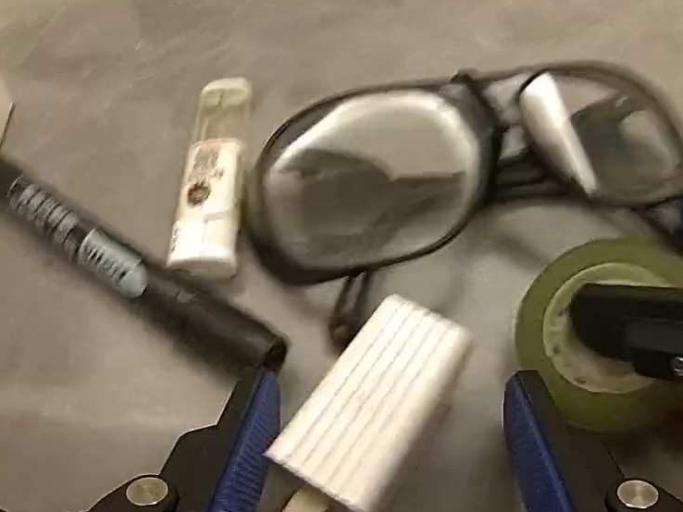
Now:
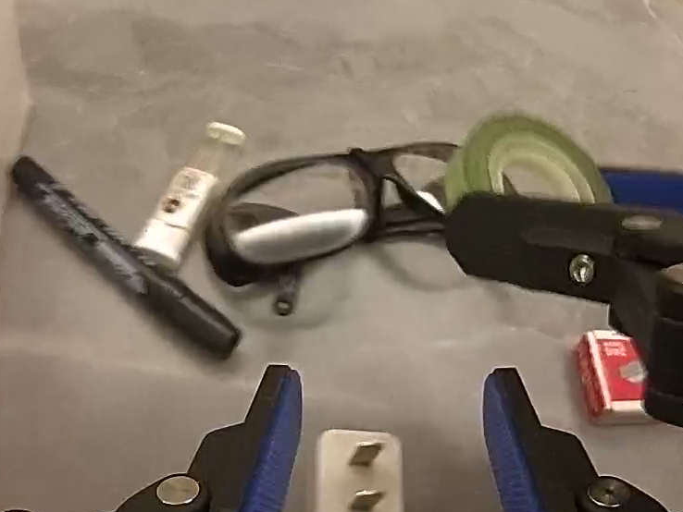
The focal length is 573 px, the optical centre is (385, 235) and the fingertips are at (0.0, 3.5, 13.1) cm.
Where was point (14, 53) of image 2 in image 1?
out of view
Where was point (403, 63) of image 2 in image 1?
out of view
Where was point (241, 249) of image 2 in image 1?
[283, 228]
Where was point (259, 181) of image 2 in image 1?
[294, 138]
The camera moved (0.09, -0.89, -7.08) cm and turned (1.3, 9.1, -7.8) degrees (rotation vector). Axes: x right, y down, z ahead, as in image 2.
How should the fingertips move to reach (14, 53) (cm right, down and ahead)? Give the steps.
In image 1: out of view, so can't triangulate
Depth ~ 21.1 cm
Right of the camera ~ -16.9 cm
Down from the camera ~ -8.3 cm
Offset = (right, down, depth) - fingertips = (-16.9, -8.3, 21.1) - (0.0, 3.5, 13.1) = (-16.9, -11.8, 8.0) cm
Between the fingers? no
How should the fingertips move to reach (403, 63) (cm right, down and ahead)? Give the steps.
In image 1: out of view, so can't triangulate
Depth ~ 34.3 cm
Right of the camera ~ 1.1 cm
Down from the camera ~ -10.6 cm
Offset = (right, down, depth) - fingertips = (1.1, -10.6, 34.3) - (0.0, 3.5, 13.1) = (1.1, -14.1, 21.2) cm
Between the fingers? no
